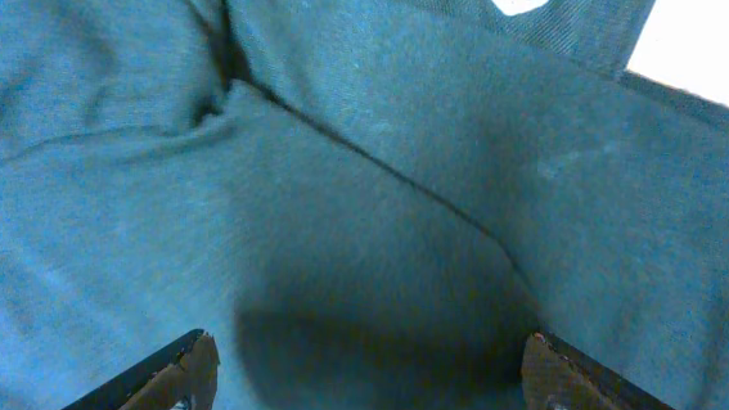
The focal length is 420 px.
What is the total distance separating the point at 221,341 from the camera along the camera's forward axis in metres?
0.117

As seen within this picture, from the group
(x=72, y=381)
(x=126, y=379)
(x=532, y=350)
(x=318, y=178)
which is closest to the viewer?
(x=126, y=379)

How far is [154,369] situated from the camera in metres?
0.072

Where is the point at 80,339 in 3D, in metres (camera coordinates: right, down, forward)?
(-0.089, 0.042, 0.131)

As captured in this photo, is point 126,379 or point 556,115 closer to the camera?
point 126,379

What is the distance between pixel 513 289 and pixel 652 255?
0.037 metres

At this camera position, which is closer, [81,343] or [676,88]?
[676,88]

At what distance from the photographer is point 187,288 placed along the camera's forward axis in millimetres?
118

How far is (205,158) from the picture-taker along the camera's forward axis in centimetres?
11.7

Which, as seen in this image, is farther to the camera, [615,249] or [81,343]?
[81,343]

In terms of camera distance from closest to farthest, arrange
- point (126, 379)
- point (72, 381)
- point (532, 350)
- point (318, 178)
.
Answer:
1. point (126, 379)
2. point (532, 350)
3. point (318, 178)
4. point (72, 381)

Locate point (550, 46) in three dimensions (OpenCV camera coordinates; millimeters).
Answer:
(48, -41, 106)

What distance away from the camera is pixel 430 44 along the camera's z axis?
0.108 metres

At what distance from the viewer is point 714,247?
0.104m

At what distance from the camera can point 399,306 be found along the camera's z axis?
0.110 meters

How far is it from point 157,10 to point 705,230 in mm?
157

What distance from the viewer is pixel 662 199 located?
10.5 centimetres

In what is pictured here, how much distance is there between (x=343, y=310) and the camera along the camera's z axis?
11.2cm

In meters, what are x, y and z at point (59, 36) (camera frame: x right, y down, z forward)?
(-0.091, -0.050, 0.124)

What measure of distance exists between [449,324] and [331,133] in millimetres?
60

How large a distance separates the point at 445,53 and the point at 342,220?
2.02 inches
